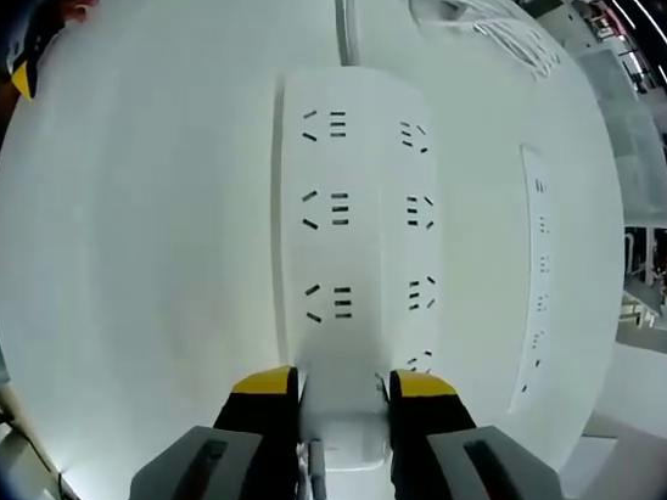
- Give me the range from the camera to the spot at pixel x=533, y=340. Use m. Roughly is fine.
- approximately 0.19 meters
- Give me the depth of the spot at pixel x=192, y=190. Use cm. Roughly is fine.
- approximately 14 centimeters
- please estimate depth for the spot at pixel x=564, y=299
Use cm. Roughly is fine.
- approximately 20 centimeters
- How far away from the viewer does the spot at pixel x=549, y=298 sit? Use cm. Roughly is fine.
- approximately 19 centimeters
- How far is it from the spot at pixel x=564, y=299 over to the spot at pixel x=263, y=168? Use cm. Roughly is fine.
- approximately 33 centimeters
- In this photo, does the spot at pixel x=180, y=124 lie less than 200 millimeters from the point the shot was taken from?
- yes
